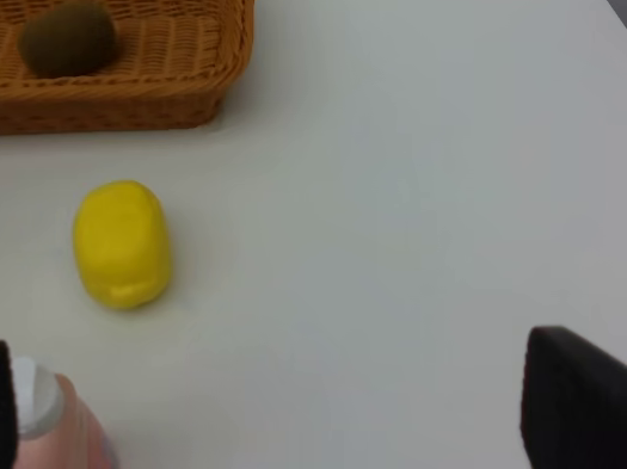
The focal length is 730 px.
Before I go further, how long is the yellow lemon at pixel [121, 242]? Tell me briefly.
Approximately 3.0 in.
What's the yellow lemon at pixel [121, 242]'s width? Tell me briefly.
I'd say 2.1 in.
the bottle at pixel [62, 436] vs the yellow lemon at pixel [121, 242], which is further away
Tell me briefly.
The yellow lemon is more distant.
